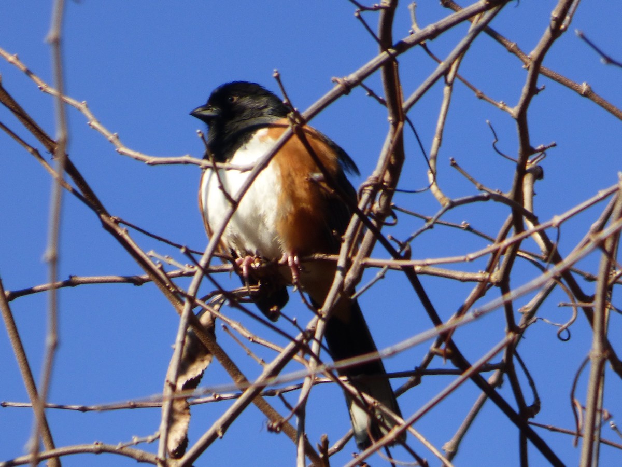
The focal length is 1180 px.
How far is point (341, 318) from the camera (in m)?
0.577
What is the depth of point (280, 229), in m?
0.556
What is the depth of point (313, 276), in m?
0.582
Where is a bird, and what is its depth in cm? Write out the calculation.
Pixel: (290, 228)
Opposite edges: (225, 83), (384, 435)
Span in pixels = √((384 - 225)² + (435 - 83)²) = 386 px
Actual span ≈ 18.5 cm
Depth = focal length × actual span / span in pixels = 1180 × 18.5 / 386 = 56.6 cm
